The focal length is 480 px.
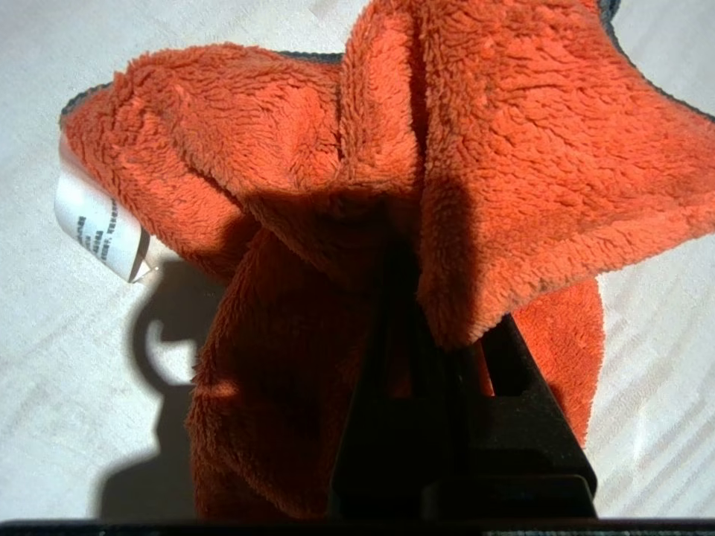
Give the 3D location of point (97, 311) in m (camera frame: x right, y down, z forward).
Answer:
(-0.079, 0.013, 0.153)

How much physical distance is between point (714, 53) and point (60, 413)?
264mm

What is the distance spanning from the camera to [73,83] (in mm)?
158

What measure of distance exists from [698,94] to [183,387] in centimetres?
21.4

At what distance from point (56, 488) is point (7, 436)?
22 millimetres

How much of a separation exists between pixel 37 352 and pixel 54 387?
12 millimetres

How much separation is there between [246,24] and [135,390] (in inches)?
4.90

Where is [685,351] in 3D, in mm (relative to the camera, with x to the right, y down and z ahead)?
(125, 32, 171)

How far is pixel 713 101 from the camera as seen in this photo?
174 mm

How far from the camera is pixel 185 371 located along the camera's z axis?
0.153 meters

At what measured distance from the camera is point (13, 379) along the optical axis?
15.2cm

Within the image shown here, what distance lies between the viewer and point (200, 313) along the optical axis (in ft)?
0.502

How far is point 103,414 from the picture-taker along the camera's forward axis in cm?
15.2

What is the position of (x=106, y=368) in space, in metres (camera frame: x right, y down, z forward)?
(-0.076, 0.031, 0.152)

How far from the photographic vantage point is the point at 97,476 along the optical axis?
0.500ft

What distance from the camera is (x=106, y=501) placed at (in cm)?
15.3

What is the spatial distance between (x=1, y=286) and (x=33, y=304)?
11mm

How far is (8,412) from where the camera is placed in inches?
5.96
